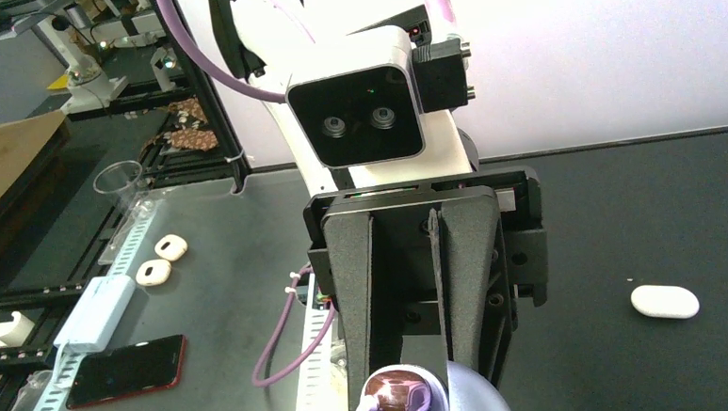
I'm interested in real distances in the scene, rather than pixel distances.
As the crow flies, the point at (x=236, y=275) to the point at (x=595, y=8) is 0.700 m.
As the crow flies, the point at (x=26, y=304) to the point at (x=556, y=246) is 0.853 m.
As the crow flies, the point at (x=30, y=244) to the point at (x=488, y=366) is 2.505 m.
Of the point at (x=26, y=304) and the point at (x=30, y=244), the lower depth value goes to the point at (x=26, y=304).
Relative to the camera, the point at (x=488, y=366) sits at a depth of 0.145 m.
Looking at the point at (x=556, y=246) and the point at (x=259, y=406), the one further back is the point at (x=556, y=246).
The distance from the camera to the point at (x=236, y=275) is 0.645 m.
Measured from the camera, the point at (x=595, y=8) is 0.643 m away.
